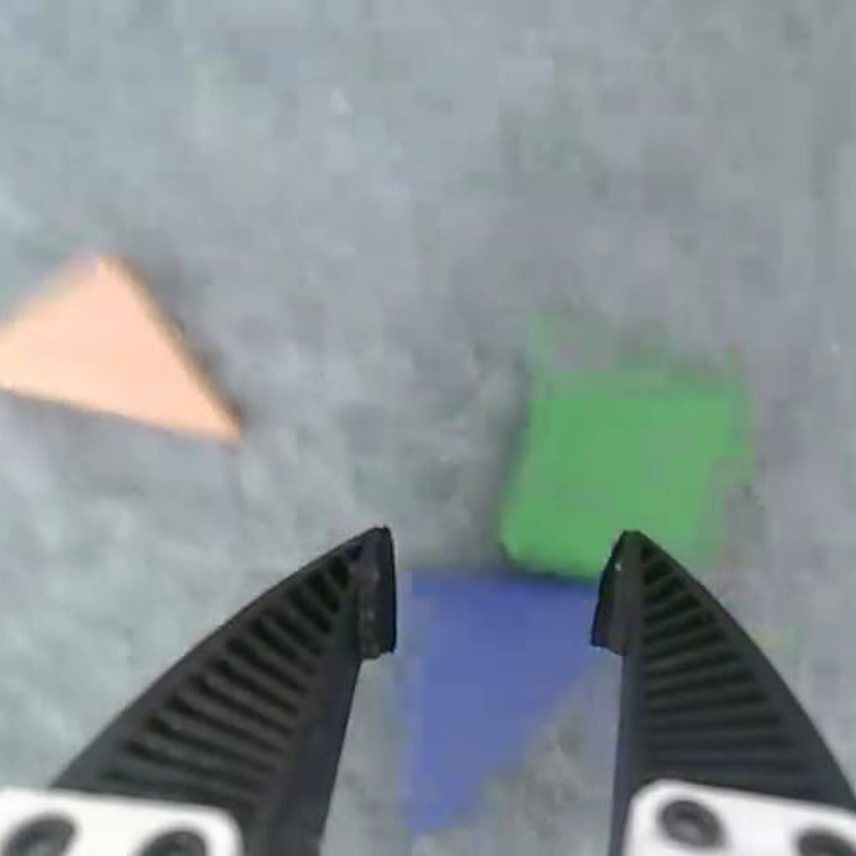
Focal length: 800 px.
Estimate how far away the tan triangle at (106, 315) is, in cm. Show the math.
Physical size: about 2.5 cm
Edge pixels: (85, 408), (120, 259)
Size in the image = sqrt((120 - 85)^2 + (408 - 259)^2) = 153 px
Depth = focal length * physical size / size in the image = 800 * 2.5 / 153 = 13.1 cm
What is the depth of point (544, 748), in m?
0.157
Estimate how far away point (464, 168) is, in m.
0.141
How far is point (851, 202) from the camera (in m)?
0.149
